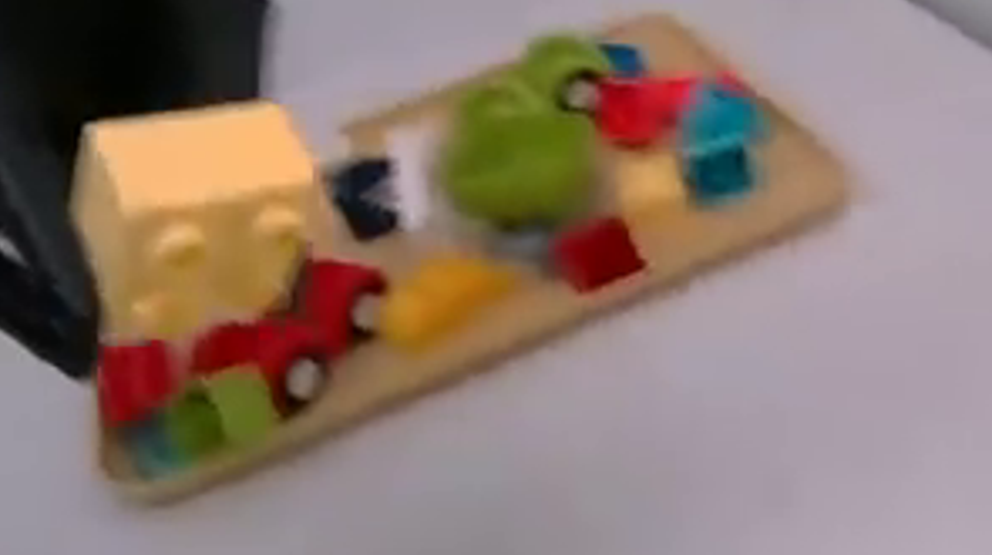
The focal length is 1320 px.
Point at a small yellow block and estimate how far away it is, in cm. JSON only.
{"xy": [438, 294], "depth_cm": 62.2}
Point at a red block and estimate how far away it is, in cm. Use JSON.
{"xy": [596, 253], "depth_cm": 62.1}
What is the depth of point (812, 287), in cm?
60.7
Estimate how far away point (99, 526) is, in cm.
56.6
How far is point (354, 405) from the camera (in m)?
0.59
